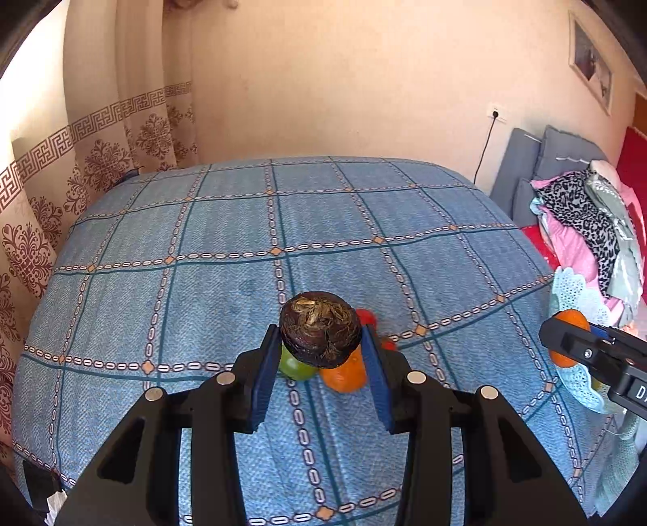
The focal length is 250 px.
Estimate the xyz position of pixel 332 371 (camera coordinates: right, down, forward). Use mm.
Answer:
(8, 74, 167)

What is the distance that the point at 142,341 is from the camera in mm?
178

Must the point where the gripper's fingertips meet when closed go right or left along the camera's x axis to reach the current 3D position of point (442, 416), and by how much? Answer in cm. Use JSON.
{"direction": "right", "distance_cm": 3.6}

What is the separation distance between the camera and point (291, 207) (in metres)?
0.338

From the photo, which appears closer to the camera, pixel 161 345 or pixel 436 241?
pixel 161 345

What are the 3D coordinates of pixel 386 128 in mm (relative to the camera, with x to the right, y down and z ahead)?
(305, -653, 1009)

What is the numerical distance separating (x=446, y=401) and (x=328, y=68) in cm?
112.5

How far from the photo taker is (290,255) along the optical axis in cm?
27.6

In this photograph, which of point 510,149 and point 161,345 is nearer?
point 161,345

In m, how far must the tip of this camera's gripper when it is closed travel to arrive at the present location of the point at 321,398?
0.080

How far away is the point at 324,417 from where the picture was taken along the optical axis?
163mm

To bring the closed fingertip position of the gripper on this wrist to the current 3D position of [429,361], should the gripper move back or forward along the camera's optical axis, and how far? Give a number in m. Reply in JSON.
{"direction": "forward", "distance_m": 0.069}

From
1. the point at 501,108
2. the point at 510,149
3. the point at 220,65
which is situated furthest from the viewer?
the point at 510,149

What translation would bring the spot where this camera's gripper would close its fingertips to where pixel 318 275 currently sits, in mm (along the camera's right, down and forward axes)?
(-2, -27, 131)

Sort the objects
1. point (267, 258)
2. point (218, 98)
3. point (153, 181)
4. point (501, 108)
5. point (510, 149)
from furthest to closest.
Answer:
point (510, 149)
point (501, 108)
point (218, 98)
point (153, 181)
point (267, 258)

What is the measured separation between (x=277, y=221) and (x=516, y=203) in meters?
1.501

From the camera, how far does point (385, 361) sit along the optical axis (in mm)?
90

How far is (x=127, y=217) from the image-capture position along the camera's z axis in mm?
295

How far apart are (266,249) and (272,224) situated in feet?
0.145

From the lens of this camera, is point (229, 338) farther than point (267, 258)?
No

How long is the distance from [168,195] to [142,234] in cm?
10.3

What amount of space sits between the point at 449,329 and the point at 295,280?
6.55 inches

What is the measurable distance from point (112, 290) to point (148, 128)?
570mm

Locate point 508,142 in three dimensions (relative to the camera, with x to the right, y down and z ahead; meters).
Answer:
(1.152, -0.767, 1.063)

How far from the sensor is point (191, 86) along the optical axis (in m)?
0.694

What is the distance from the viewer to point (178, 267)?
24.3 centimetres

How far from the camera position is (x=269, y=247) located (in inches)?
11.18
